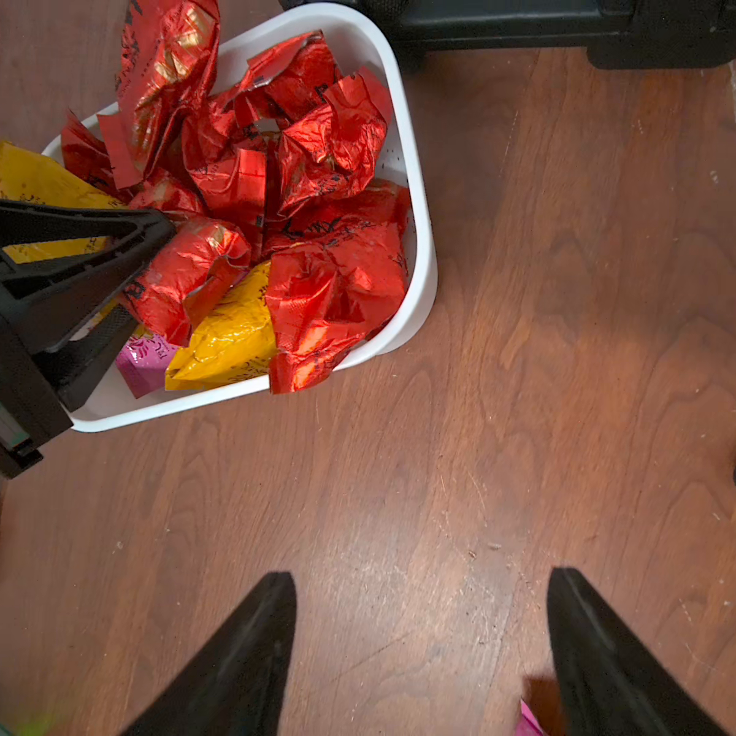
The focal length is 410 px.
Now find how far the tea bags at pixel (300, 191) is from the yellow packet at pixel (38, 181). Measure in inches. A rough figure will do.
5 in
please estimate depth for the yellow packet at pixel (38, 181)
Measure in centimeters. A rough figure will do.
20 cm
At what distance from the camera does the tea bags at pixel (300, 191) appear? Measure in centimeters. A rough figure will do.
20 cm
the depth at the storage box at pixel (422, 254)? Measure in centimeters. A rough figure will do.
17 cm
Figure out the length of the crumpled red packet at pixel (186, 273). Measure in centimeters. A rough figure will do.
6 cm
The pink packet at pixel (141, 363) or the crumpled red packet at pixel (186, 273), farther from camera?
The pink packet
